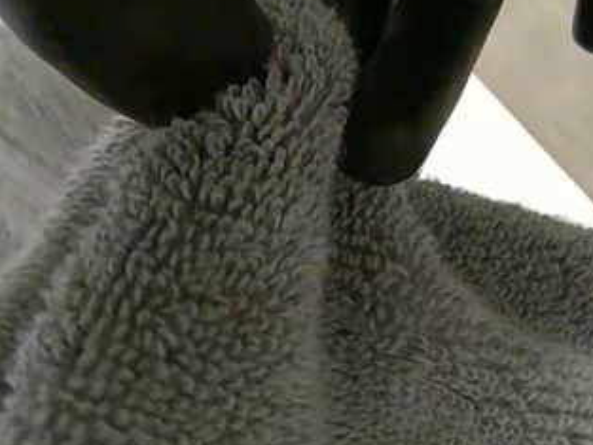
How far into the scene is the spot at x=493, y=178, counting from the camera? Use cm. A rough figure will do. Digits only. 58
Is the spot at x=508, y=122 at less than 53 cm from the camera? no
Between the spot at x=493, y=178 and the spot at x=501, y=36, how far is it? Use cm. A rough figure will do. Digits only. 36
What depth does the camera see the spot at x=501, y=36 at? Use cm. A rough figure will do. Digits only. 88
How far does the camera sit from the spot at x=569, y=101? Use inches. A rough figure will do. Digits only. 31
